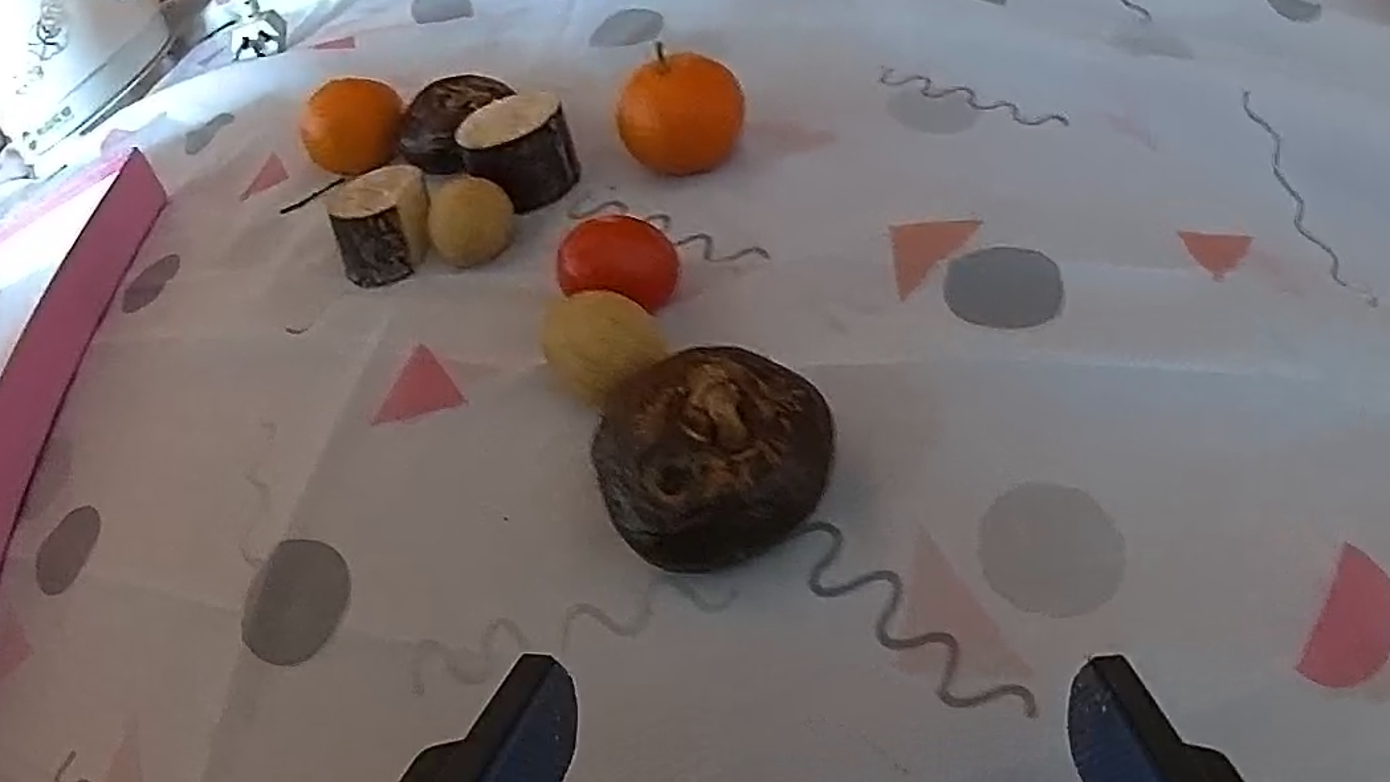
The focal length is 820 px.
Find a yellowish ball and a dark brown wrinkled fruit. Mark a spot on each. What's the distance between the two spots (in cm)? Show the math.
Yellowish ball: at (598, 339), depth ≈ 17.5 cm
Dark brown wrinkled fruit: at (716, 447), depth ≈ 15.0 cm
Difference in the image plane ≈ 3.8 cm
Depth difference = 17.5 − 15.0 = 2.5 cm
Total distance = √(difference in the image plane² + depth difference²) = √(3.8² + 2.5²) = 4.5 cm
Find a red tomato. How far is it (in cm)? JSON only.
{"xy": [627, 256], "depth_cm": 19.1}
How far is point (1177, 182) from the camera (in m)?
0.23
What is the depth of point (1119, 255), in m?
0.21
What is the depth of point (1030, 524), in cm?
16.2
